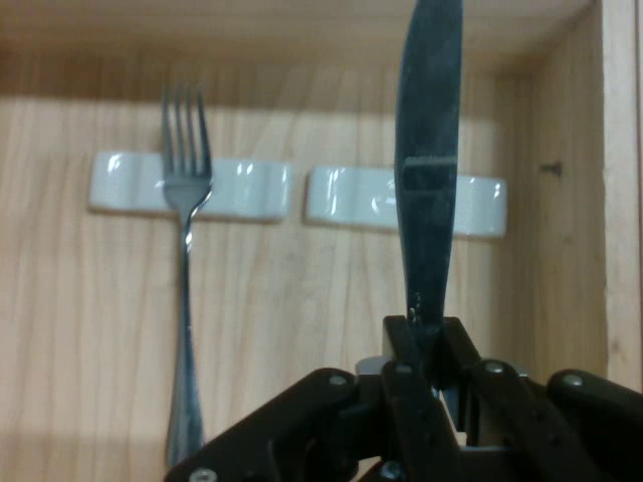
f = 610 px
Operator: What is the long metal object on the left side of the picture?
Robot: It is a silver fork with its tines pointing up, resting on a white holder.
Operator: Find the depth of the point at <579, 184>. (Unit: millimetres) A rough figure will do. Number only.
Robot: 284
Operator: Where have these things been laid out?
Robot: In a shallow wooden box
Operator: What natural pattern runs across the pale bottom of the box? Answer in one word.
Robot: Woodgrain
